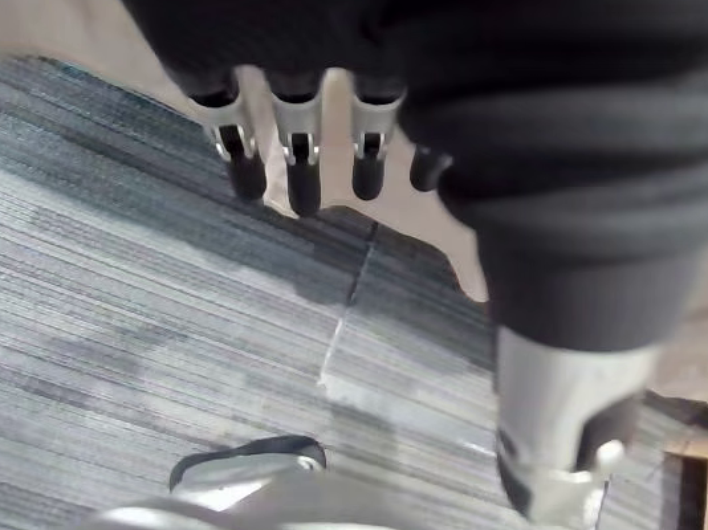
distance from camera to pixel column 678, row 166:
0.048 metres
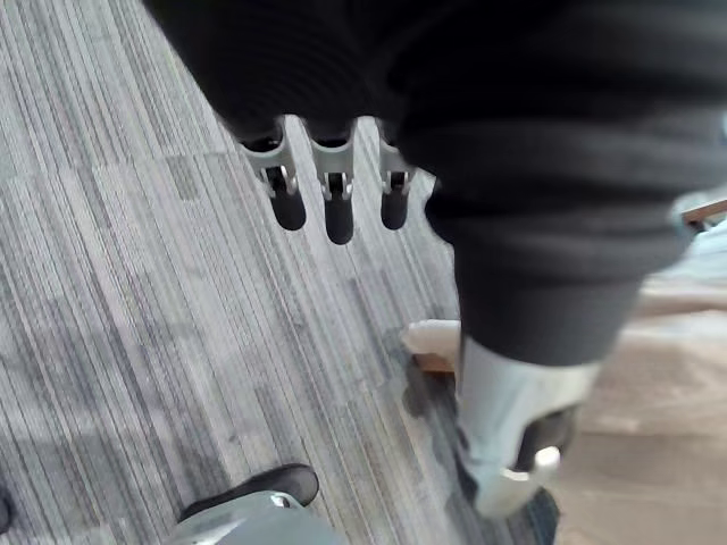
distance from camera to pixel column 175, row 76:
0.575 metres
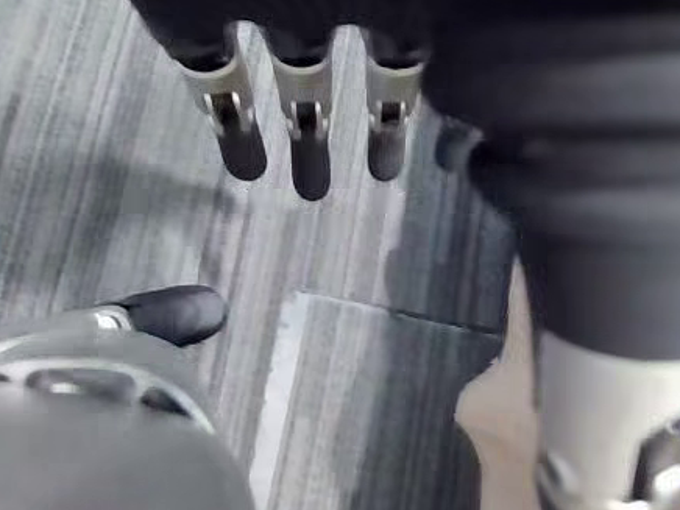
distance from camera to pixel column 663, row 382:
0.059 metres
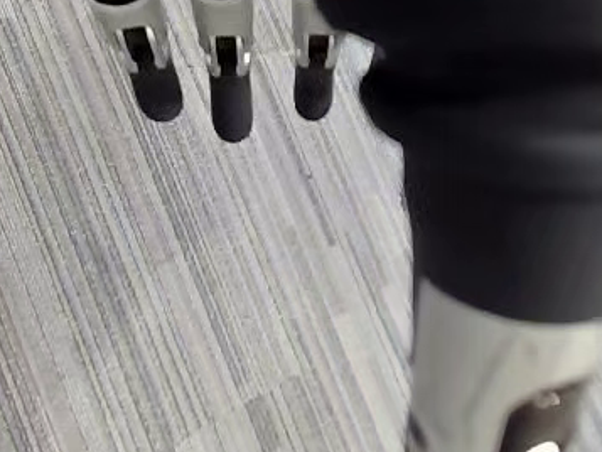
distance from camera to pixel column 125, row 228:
0.625 metres
